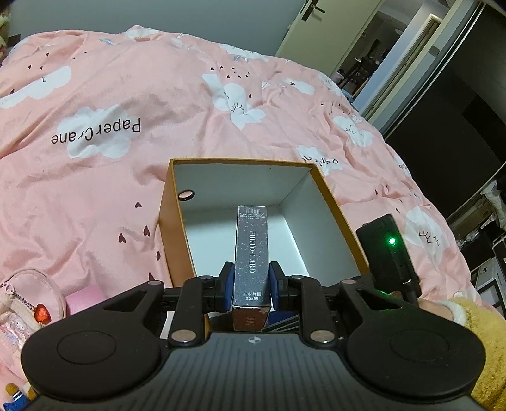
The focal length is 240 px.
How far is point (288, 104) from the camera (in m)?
0.710
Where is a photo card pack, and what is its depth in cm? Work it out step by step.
Pixel: (251, 253)
Endpoints: (235, 268), (268, 268)
Span in the image = 268 - 235 = 33 px
Physical span ≈ 2.0 cm
Depth = focal length × physical span / span in the image = 240 × 2.0 / 33 = 14.5 cm
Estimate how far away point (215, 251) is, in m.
0.323
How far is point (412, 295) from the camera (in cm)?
15.3
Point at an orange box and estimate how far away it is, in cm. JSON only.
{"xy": [177, 240], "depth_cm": 21.8}
